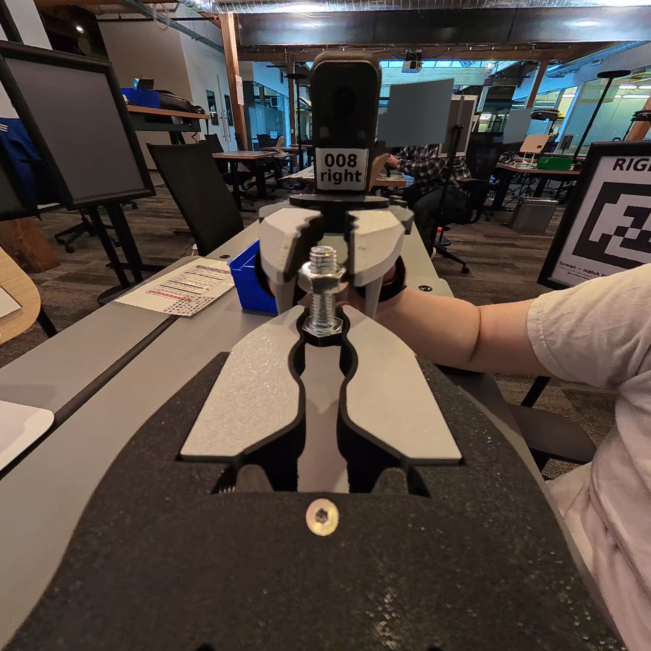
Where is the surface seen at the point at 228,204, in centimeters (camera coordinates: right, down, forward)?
(-49.4, -61.8, 139.3)

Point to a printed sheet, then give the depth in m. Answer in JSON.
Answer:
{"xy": [186, 285], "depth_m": 0.662}

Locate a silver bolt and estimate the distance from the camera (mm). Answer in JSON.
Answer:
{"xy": [322, 306], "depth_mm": 103}

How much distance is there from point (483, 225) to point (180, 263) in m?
4.158

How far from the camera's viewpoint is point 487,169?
305.6 centimetres

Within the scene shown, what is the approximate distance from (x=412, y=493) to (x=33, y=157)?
3838 millimetres

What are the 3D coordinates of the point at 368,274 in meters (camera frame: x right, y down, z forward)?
(0.016, -0.020, 0.104)

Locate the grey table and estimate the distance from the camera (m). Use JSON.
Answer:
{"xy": [88, 352], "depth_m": 0.454}

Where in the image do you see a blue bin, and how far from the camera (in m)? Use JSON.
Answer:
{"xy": [246, 282], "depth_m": 0.534}

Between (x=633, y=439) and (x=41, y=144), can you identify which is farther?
(x=41, y=144)

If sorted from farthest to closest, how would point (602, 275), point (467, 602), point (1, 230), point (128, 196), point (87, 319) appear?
point (1, 230) > point (128, 196) > point (602, 275) > point (87, 319) > point (467, 602)

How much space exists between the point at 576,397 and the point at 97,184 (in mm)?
2065

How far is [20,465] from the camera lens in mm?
299

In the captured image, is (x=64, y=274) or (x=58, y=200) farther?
(x=58, y=200)

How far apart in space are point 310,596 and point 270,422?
0.036 m

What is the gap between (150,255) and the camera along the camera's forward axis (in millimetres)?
2726

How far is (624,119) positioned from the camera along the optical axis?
463.0 centimetres

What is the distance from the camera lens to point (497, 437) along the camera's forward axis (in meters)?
0.068

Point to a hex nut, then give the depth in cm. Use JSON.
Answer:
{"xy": [322, 276], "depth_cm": 9.4}

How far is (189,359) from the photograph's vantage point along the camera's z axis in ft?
1.467

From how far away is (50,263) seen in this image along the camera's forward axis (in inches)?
94.37

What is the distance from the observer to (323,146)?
19.7 cm
